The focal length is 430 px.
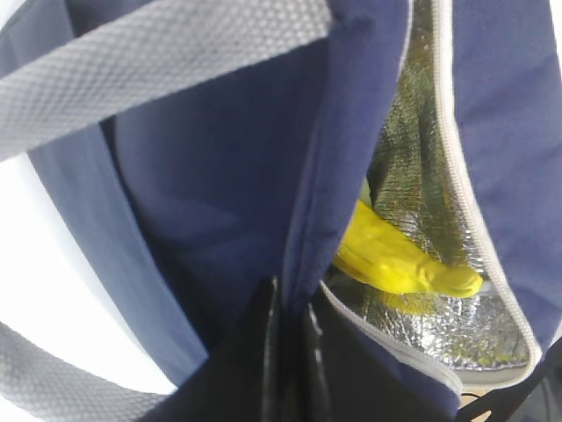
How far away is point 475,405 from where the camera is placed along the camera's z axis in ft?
1.868

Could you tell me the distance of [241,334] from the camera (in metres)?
0.086

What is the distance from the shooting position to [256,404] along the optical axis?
6.6 cm

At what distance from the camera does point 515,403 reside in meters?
0.549

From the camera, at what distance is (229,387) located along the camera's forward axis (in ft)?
0.227

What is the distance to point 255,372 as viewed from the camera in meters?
0.074

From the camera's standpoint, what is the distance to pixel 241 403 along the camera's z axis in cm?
6.5

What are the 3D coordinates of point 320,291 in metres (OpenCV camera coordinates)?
(0.010, 0.023, 0.106)

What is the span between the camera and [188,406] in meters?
0.064

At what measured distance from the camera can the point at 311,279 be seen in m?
0.105
